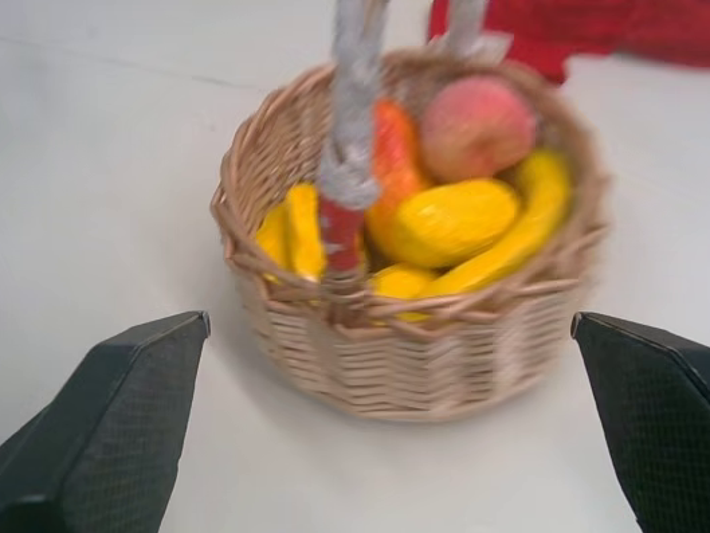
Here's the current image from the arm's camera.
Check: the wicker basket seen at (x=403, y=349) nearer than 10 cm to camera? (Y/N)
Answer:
N.
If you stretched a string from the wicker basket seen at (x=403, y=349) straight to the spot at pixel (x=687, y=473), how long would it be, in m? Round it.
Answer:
About 0.15 m.
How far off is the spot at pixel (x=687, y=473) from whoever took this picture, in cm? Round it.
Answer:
About 7 cm.
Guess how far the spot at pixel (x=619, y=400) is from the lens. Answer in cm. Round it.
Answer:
About 9 cm.
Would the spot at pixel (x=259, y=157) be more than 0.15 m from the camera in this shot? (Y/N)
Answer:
Y.
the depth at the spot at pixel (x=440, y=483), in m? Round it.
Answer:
About 0.26 m.
